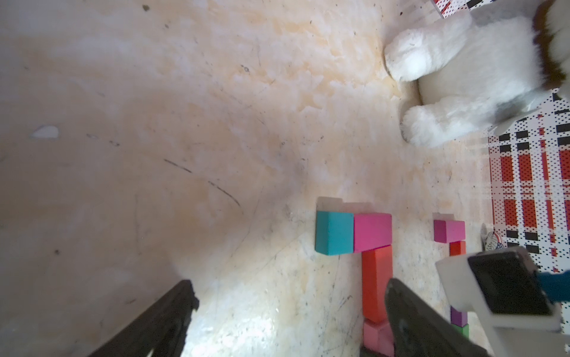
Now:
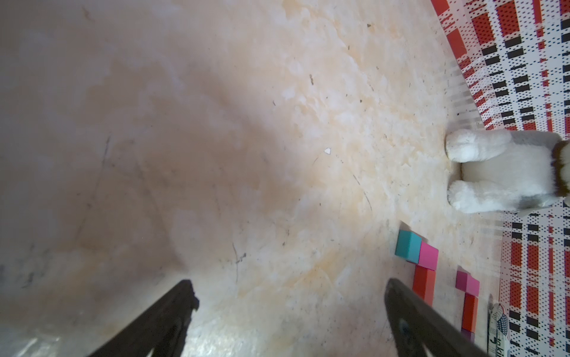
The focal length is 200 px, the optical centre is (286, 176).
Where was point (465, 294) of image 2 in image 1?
[449, 244]
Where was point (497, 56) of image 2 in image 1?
out of view
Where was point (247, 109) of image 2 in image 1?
out of view
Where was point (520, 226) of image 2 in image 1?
[508, 136]
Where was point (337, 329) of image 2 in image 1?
out of view
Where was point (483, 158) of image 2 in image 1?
[439, 65]
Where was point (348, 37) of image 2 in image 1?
out of view
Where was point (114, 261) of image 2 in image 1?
out of view
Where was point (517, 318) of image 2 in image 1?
[515, 236]
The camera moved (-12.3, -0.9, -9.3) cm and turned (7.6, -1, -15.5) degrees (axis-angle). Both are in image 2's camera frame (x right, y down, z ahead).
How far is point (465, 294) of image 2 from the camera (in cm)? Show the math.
Match in image 1: (449, 244)
Lens distortion: small, but non-square pixels can throw off triangulation
Depth by eye: about 39.4 cm
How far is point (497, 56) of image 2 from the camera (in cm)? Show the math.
Match in image 1: out of view, so can't triangulate
Depth by eye: about 42.2 cm
